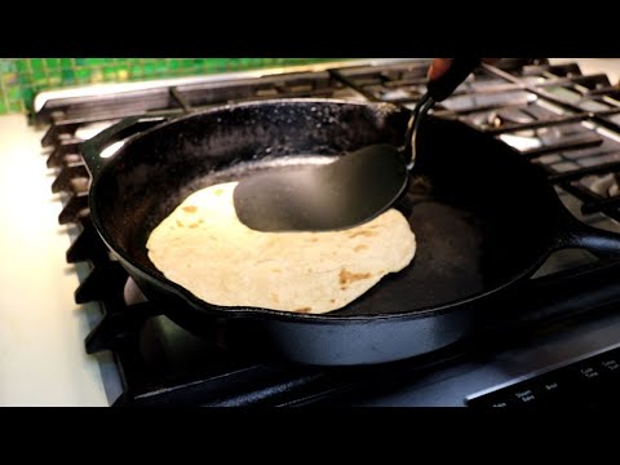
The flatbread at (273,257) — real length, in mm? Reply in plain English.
It's 181 millimetres long.

